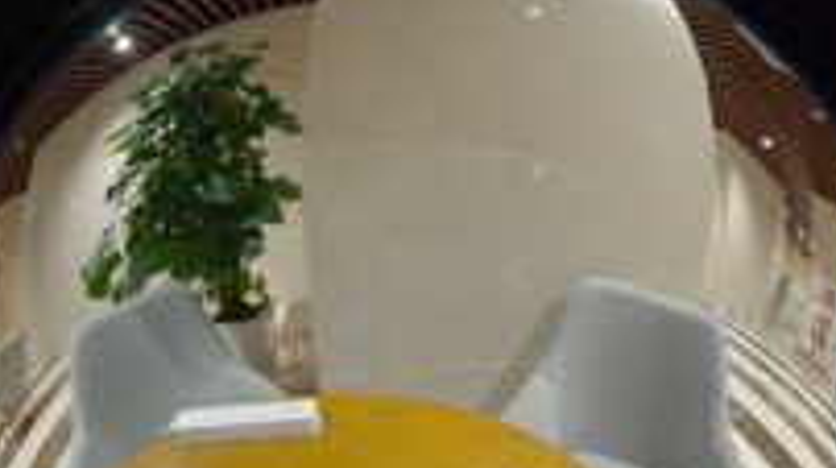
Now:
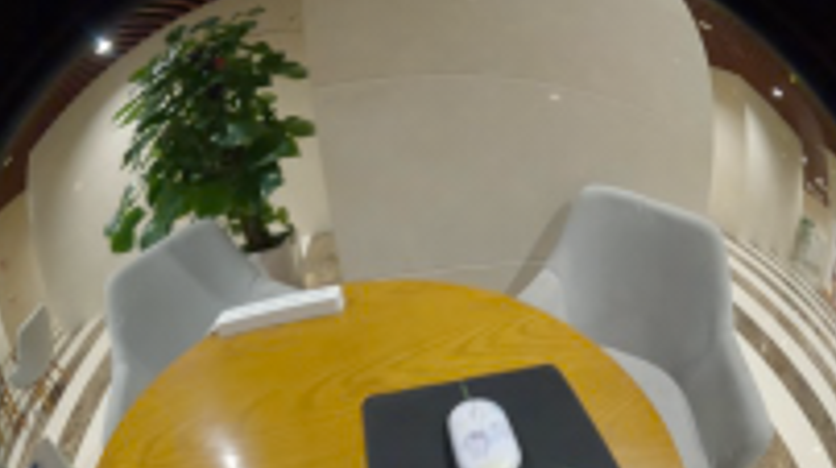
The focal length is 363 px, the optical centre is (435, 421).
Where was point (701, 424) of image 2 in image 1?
out of view
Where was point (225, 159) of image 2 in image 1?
[207, 215]
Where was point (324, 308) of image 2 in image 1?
[298, 429]
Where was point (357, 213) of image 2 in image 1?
[339, 300]
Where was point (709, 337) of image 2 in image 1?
[704, 439]
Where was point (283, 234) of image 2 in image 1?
[259, 305]
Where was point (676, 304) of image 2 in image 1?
[671, 407]
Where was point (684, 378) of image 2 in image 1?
out of view
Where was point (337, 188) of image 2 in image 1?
[319, 269]
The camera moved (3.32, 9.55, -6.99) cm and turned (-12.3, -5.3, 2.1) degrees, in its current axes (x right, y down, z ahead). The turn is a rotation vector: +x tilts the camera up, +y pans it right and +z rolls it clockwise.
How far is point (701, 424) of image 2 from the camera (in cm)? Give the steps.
Same point in image 1: out of view, so can't triangulate
Estimated depth ≈ 72.4 cm
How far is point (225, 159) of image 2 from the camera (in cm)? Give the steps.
Same point in image 1: (207, 215)
Lens distortion: too large to triangulate
Estimated depth ≈ 103.1 cm
